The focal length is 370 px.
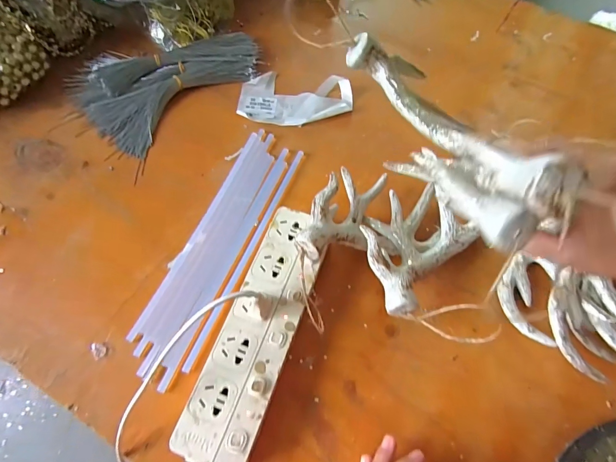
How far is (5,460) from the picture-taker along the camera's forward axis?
0.85 metres

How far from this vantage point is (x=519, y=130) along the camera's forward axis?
48.3 cm

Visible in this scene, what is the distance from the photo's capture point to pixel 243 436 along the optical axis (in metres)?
0.31

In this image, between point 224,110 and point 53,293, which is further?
point 224,110

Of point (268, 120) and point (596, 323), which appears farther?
point (268, 120)

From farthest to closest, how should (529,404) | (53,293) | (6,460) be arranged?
1. (6,460)
2. (53,293)
3. (529,404)

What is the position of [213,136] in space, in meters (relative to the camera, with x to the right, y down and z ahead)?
(-0.130, -0.130, 0.504)

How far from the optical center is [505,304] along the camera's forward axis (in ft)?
1.28

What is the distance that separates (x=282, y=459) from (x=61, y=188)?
1.323 ft

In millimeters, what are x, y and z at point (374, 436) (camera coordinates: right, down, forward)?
(63, 193, 342)

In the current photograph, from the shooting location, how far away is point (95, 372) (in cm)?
36.4

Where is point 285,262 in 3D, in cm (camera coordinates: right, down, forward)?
(-2.4, 3.4, 38.8)

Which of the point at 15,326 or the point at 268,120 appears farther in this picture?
the point at 268,120

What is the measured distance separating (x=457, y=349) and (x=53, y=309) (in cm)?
42.6

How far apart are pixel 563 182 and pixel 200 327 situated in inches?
13.18

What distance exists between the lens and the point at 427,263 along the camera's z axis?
15.31 inches

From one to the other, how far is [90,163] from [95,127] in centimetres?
6.3

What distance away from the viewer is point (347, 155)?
1.634 feet

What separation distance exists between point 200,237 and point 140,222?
0.08 m

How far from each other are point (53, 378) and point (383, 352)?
0.33 metres

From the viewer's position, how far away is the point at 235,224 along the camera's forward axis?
0.44 meters

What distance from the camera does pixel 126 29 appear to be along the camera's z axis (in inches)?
23.79

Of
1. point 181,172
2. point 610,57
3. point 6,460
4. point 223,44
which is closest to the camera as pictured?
point 181,172
